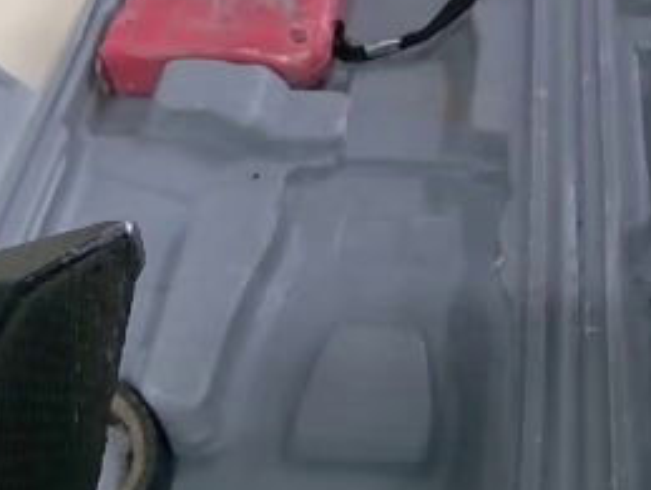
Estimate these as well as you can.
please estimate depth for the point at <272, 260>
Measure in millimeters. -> approximately 221 millimeters
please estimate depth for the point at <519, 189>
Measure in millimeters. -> approximately 217 millimeters
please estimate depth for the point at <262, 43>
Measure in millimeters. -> approximately 245 millimeters
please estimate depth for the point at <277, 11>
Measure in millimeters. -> approximately 250 millimeters
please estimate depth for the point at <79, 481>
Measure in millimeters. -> approximately 88 millimeters
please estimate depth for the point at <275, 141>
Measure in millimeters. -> approximately 239 millimeters
